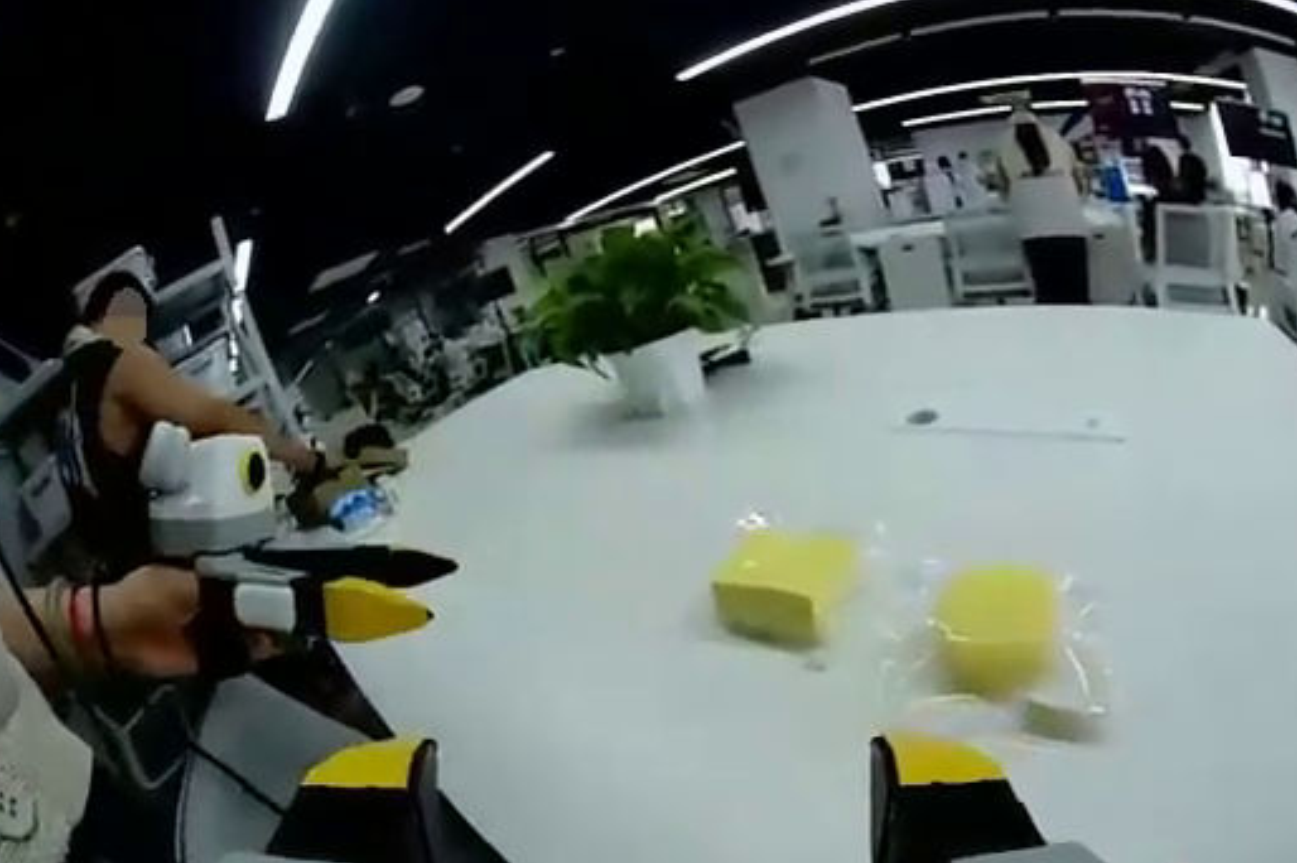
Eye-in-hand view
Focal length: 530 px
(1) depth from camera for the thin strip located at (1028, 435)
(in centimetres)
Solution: 45.7 centimetres.
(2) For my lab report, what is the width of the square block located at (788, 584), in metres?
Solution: 0.097 metres.
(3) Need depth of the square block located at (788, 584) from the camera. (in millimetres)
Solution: 347 millimetres.
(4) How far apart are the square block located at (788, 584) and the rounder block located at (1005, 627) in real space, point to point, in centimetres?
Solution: 14.8 centimetres.
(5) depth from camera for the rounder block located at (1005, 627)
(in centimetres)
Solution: 24.5 centimetres.
